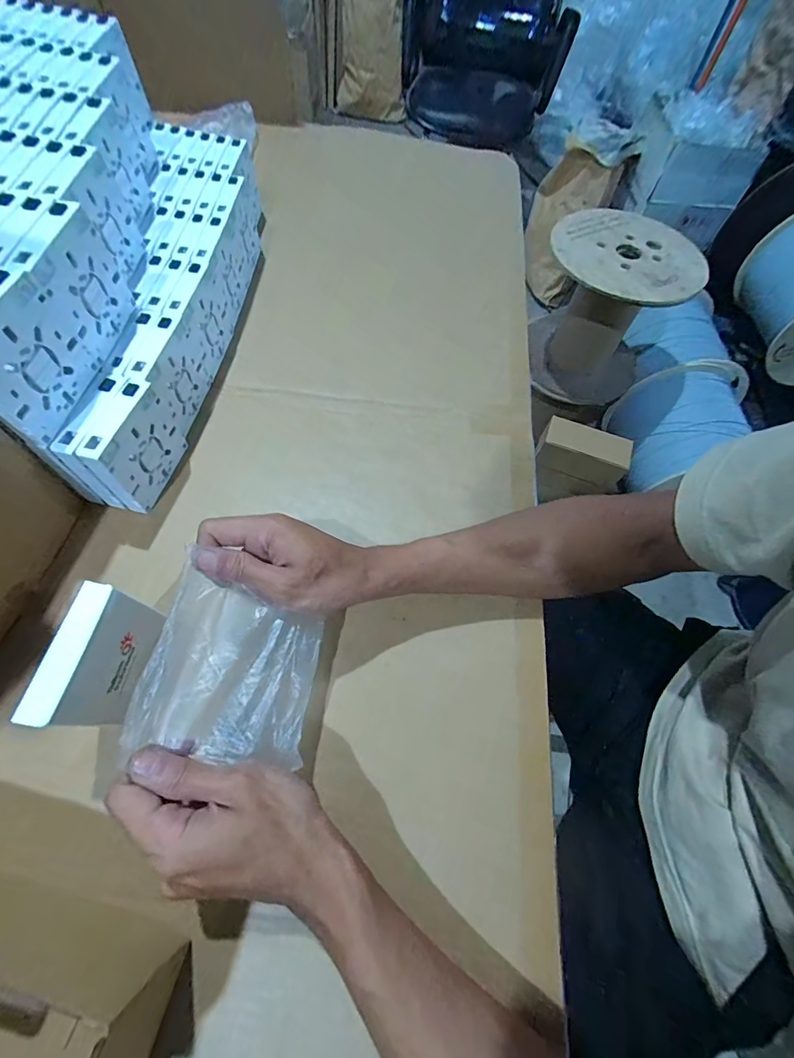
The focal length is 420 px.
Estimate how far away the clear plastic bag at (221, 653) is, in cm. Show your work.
Edges: (191, 562), (191, 757)
Real size ≈ 13.0 cm
Size in the image = 757 − 562 = 195 px
Distance = focal length × real size / size in the image = 420 × 13.0 / 195 = 28.0 cm
